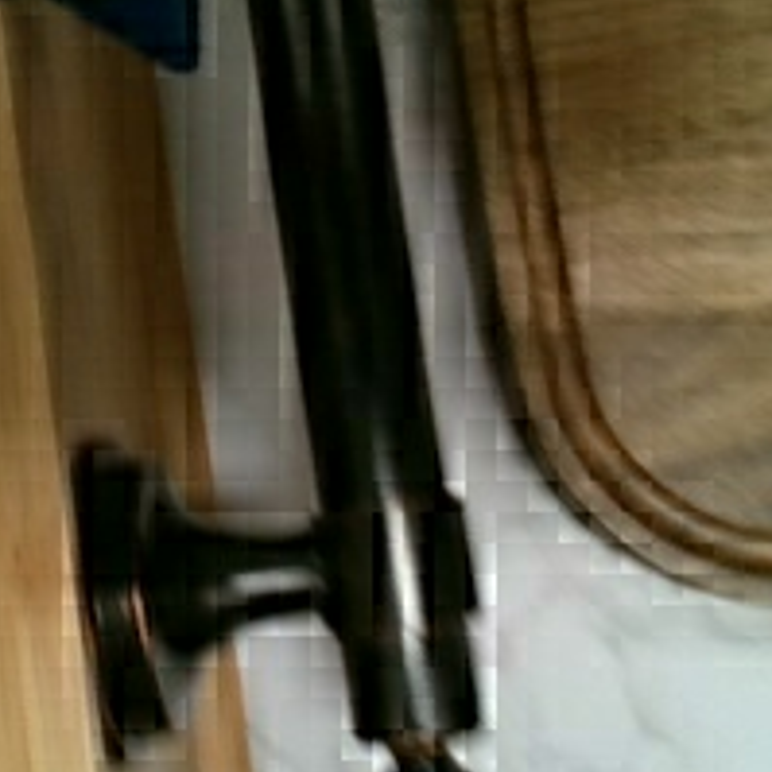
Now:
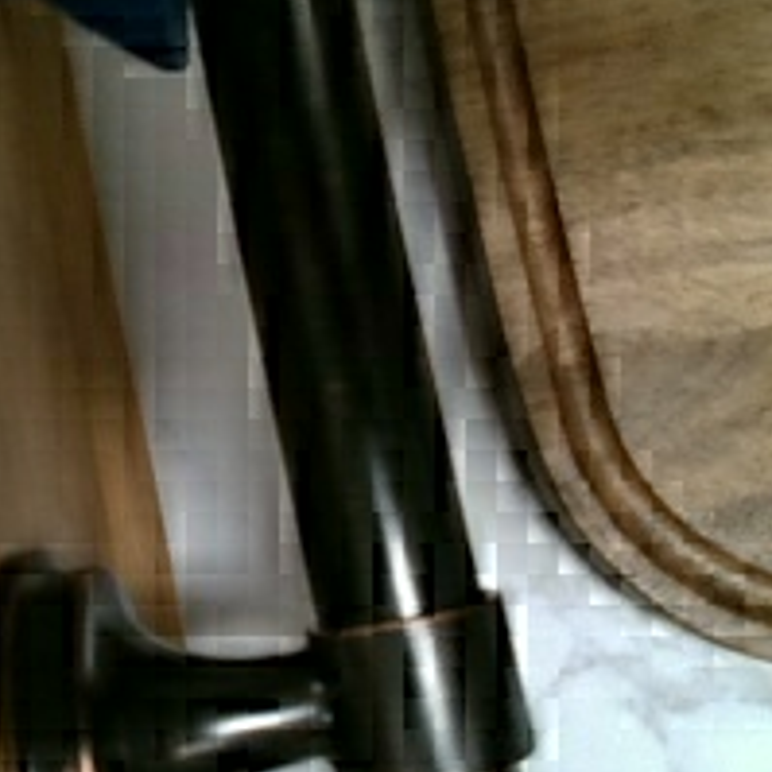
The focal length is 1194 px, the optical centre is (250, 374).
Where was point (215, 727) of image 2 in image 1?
[235, 581]
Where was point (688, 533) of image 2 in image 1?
[649, 481]
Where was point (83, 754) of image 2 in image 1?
[134, 591]
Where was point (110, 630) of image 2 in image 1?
[160, 503]
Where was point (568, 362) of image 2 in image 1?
[553, 329]
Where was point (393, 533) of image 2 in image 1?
[379, 442]
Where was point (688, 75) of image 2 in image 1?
[671, 91]
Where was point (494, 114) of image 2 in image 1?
[503, 115]
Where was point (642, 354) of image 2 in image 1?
[616, 326]
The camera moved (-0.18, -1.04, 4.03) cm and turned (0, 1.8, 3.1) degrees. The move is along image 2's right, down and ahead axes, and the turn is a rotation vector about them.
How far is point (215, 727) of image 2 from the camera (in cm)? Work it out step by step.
In image 1: (235, 581)
Lens distortion: small
With the camera's turn undone = (235, 581) rotated by (0, -1.8, -3.1) degrees = (209, 583)
Parallax in y = 583 - 727 = -144 px
Pixels from centre = 583 - 374 = 209 px
Depth = (focal length × move down - pixels from centre × move ahead) / parallax = (1194 × (-1.04) - 209 × 4.03) / (-144) = (-1241.76 - 842.27) / (-144) = -2084.03 / (-144) = 14.5 cm
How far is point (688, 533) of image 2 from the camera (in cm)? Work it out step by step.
In image 1: (649, 481)
Lens distortion: small
With the camera's turn undone = (649, 481) rotated by (0, -1.8, -3.1) degrees = (613, 459)
Parallax in x = 613 - 688 = -75 px
Pixels from centre = 613 - 250 = 363 px
Depth = (focal length × move right - pixels from centre × move ahead) / parallax = (1194 × (-0.18) - 363 × 4.03) / (-75) = (-214.92 - 1462.89) / (-75) = -1677.81 / (-75) = 22.4 cm
